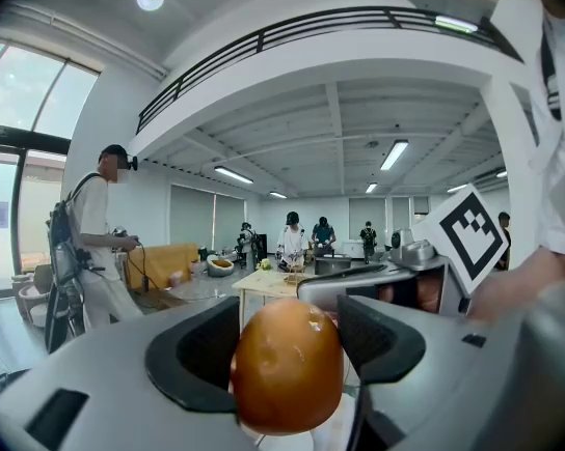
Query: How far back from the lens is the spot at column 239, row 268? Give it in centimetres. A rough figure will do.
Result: 482 cm
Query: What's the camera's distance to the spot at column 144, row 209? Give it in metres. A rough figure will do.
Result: 2.66 m
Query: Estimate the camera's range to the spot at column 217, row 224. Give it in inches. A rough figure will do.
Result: 189 in
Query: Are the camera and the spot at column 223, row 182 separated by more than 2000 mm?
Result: yes
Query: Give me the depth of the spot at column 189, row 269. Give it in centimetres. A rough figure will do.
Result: 359 cm
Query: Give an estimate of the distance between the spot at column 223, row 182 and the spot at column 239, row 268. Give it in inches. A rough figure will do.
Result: 110 in
